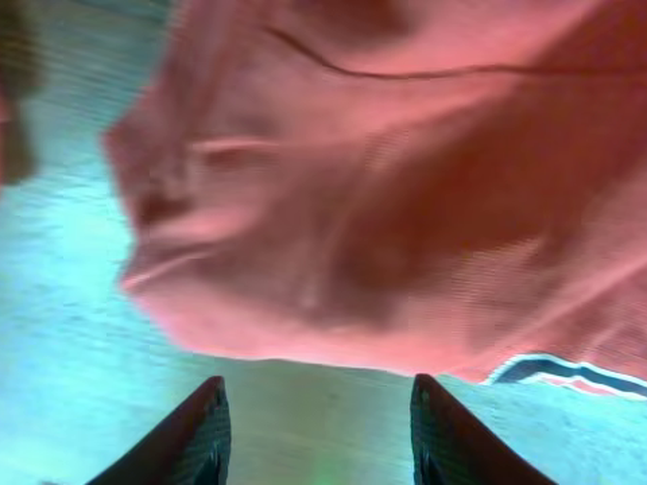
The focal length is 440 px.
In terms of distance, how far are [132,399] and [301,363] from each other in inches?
3.90

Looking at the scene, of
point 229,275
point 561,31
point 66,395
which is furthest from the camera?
point 66,395

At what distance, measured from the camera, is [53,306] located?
0.624 feet

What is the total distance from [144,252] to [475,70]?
0.120 meters

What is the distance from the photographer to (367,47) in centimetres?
11.1

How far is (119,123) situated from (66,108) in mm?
18

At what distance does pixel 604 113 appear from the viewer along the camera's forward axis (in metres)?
0.112

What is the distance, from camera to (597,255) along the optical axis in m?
0.127

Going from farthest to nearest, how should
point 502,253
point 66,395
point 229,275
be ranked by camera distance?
point 66,395, point 229,275, point 502,253

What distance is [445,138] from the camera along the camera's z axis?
0.403 feet

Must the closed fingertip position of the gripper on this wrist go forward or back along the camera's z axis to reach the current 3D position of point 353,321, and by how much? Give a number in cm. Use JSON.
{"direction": "forward", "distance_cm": 5.6}

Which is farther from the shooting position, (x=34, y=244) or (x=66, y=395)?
(x=66, y=395)

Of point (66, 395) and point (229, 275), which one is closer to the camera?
point (229, 275)

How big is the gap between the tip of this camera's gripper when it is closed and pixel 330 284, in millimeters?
58

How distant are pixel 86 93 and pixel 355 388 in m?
0.148

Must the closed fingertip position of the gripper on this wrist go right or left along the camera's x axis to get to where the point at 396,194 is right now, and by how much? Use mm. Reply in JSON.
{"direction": "right", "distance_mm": 23}

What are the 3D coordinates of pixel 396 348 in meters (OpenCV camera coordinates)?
(0.026, 0.037, 0.153)

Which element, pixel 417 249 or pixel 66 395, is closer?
pixel 417 249

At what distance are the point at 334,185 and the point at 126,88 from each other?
6.8 cm

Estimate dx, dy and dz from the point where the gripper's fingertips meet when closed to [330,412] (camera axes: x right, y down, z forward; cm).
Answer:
(0.4, 4.4, 10.4)

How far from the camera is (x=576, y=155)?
11.8cm

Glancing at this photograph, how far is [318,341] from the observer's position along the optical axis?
158 millimetres

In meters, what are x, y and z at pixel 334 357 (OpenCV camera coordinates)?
(0.004, 0.043, 0.164)

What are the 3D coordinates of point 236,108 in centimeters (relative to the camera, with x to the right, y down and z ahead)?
(-2.5, -3.8, 12.5)

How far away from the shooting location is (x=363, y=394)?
0.617ft

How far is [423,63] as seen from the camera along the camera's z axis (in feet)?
0.367

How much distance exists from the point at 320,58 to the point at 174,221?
0.237 ft
